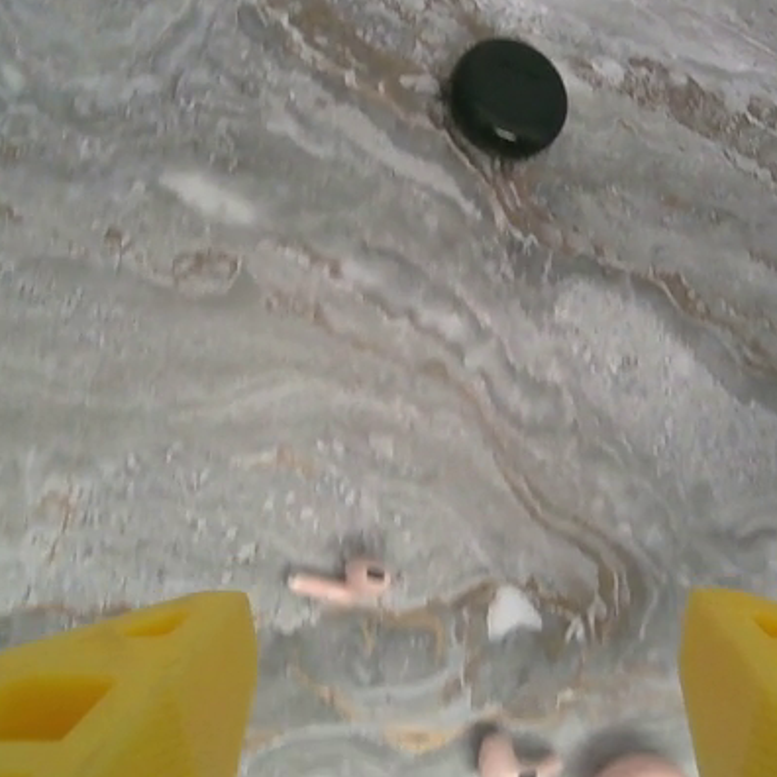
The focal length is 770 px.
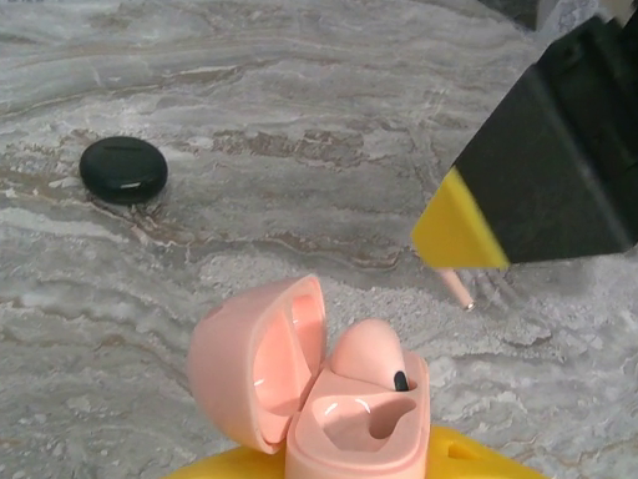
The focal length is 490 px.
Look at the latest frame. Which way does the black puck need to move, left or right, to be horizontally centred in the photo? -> right
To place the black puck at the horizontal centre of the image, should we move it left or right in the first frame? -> left
